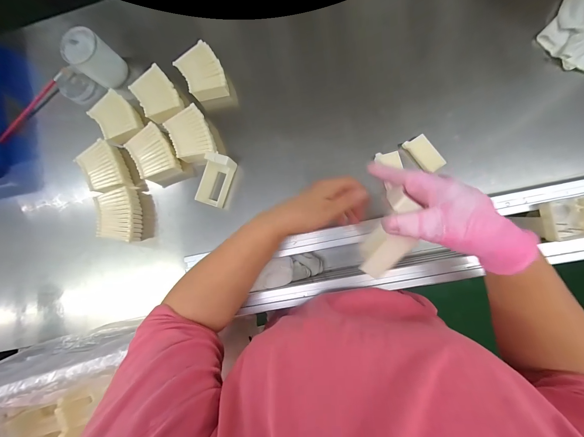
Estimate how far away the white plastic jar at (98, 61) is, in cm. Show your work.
Endpoints: (65, 32), (122, 85)
Actual size ≈ 17.1 cm
Size in the image = sqrt((122 - 65)^2 + (85 - 32)^2) = 78 px
Focal length ≈ 250 px
Distance from the camera = focal length * actual size / size in the image = 250 * 17.1 / 78 = 54.8 cm
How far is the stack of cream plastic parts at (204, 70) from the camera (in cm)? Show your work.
Endpoints: (196, 44), (229, 96)
Actual size ≈ 13.1 cm
Size in the image = sqrt((229 - 196)^2 + (96 - 44)^2) = 62 px
Distance from the camera = focal length * actual size / size in the image = 250 * 13.1 / 62 = 52.8 cm
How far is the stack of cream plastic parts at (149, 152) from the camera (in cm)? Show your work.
Endpoints: (148, 122), (177, 175)
Actual size ≈ 13.1 cm
Size in the image = sqrt((177 - 148)^2 + (175 - 122)^2) = 60 px
Distance from the camera = focal length * actual size / size in the image = 250 * 13.1 / 60 = 54.6 cm
